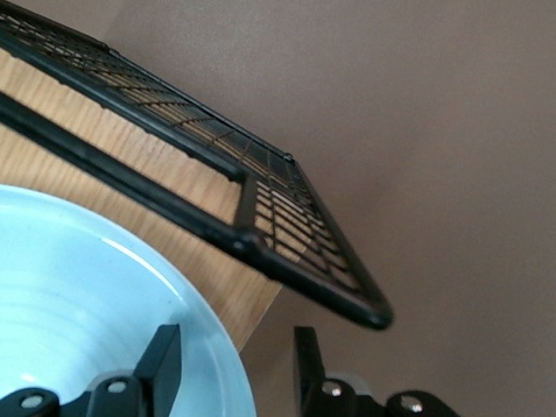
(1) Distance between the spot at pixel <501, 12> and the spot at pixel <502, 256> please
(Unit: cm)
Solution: 17.3
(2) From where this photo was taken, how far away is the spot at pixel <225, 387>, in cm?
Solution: 16.1
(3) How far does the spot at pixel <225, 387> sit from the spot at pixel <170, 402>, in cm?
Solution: 2.0
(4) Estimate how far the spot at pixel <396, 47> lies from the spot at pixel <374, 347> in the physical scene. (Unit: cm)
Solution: 22.1
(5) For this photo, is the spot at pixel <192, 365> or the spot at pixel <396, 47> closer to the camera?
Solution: spot at pixel <192, 365>
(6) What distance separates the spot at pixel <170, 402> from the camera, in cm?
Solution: 14.9
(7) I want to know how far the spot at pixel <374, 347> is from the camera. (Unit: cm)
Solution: 35.0
